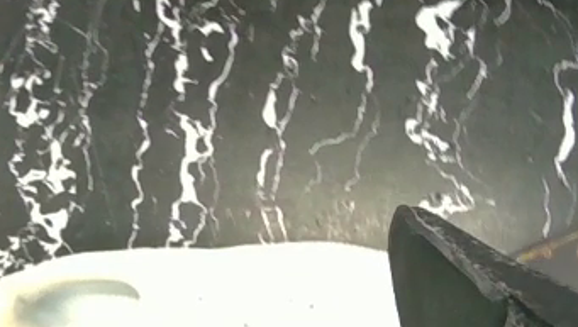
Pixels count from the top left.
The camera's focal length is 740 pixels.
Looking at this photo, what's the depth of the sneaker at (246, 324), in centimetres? approximately 40.5cm
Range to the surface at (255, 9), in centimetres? approximately 53.8cm
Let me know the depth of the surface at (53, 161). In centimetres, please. approximately 52.6cm
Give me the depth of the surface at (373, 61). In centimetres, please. approximately 52.4cm
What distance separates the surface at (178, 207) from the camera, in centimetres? approximately 51.3cm
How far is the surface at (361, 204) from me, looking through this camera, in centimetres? approximately 50.4cm
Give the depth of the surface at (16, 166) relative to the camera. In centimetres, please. approximately 52.7cm
